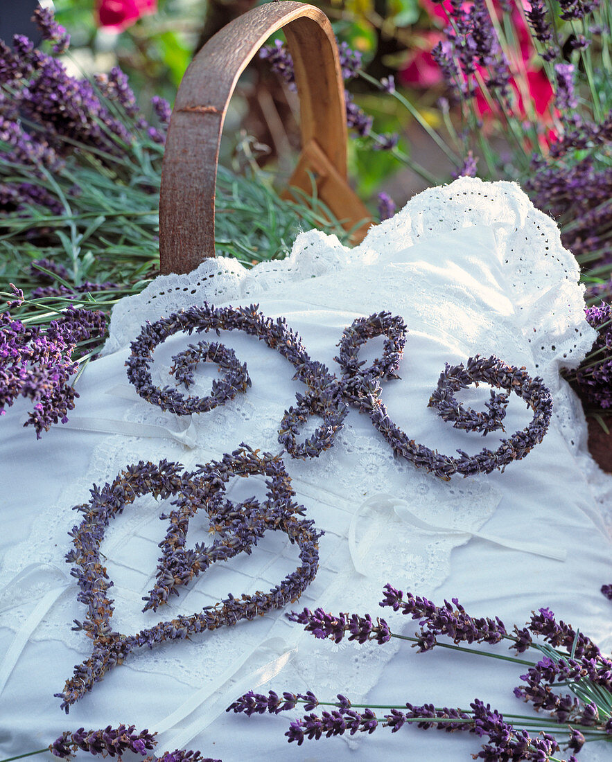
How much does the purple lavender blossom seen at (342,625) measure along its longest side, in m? 0.049 m
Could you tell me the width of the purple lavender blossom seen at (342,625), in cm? 1.4 cm
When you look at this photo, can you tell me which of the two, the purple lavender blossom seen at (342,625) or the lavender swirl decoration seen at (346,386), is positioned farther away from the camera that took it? the lavender swirl decoration
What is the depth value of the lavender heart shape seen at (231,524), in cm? 52.3 cm
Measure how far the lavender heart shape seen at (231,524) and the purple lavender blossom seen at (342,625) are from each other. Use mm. 82 mm
